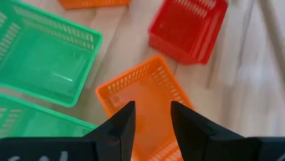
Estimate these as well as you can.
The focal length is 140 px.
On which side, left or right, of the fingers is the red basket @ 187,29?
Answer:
Right.
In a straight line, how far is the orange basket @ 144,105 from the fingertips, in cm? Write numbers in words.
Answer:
Fifteen centimetres.
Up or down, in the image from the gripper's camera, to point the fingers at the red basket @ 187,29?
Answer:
Up.
